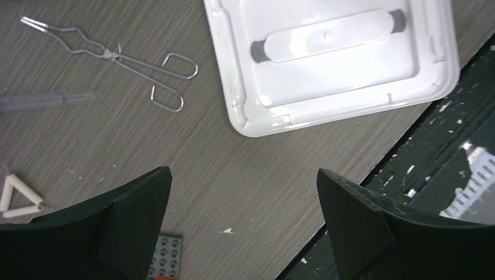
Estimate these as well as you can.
Operator: Can you tell me which way the gripper should slide sideways to line up with the small white triangle?
Robot: left
Operator: Which way must the white lid move, left or right in the image, to line up with the gripper?
Robot: left
Operator: Tell me whether the white lid needs to go down or up in the image to reach the small white triangle.
Robot: down
Operator: Looking at this image, if the gripper moves 12 inches forward, will the fingertips travel beyond the white lid? Write 1 for yes and 0 for no.
Robot: 1
Operator: If the camera-carrying gripper advances 2 inches, do the fingertips stop short of the point even with the small white triangle? Write 1 for yes and 0 for no.
Robot: 1
